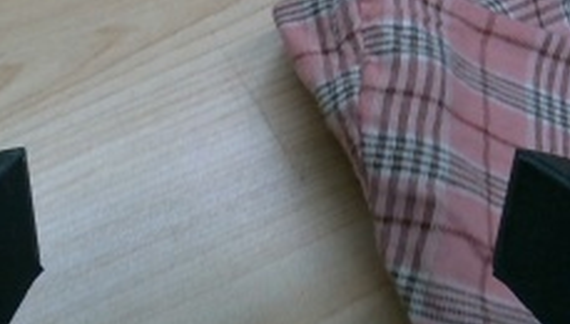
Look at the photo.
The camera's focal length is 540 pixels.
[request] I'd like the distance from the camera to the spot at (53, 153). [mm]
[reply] It's 152 millimeters away.
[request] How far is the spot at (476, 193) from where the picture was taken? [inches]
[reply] It's roughly 5.1 inches from the lens.
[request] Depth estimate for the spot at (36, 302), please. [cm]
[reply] That's 13.1 centimeters.
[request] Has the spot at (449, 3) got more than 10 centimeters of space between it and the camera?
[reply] yes
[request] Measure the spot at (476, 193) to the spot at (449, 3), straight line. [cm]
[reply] ~6.5 centimeters
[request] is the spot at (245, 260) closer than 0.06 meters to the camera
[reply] no
